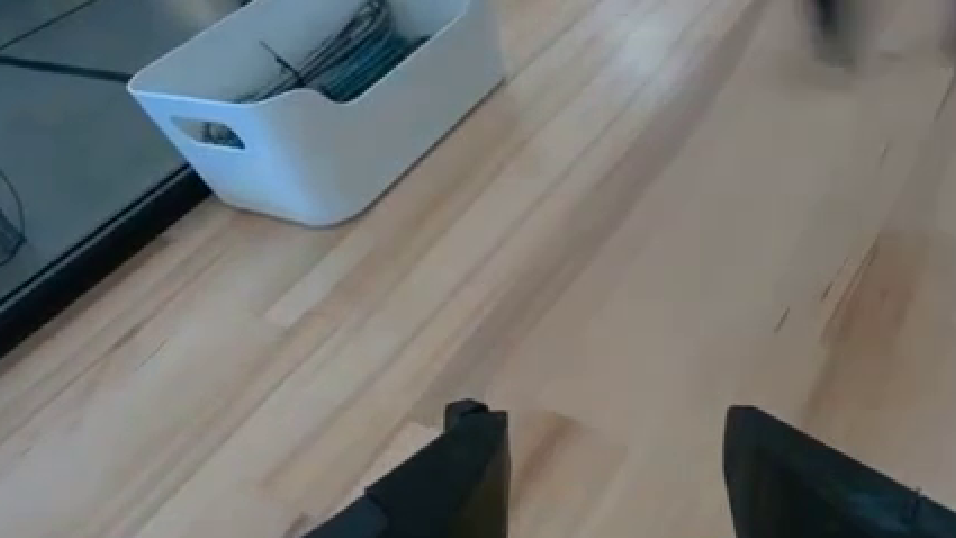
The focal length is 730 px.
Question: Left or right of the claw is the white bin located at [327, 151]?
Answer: left

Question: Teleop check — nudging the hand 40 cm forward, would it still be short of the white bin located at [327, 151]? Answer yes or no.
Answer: no

